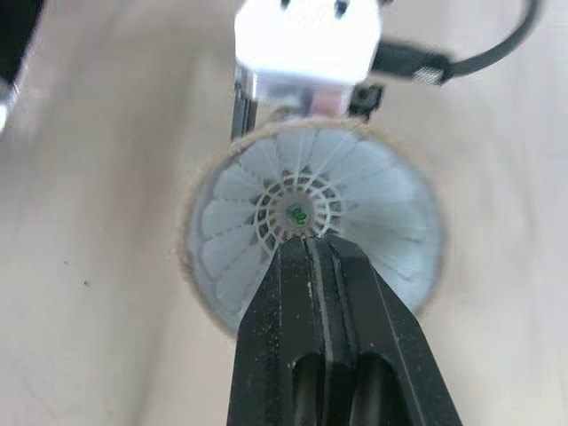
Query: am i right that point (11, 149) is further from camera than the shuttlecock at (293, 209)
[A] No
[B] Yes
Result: B
